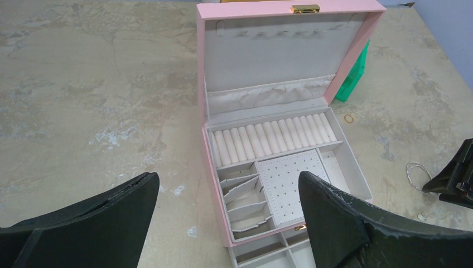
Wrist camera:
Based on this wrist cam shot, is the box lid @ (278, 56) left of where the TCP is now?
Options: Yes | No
No
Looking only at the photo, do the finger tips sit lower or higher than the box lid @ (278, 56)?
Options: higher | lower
lower
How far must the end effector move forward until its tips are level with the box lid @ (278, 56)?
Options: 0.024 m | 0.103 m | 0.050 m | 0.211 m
0.211 m
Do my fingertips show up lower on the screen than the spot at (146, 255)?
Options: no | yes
no
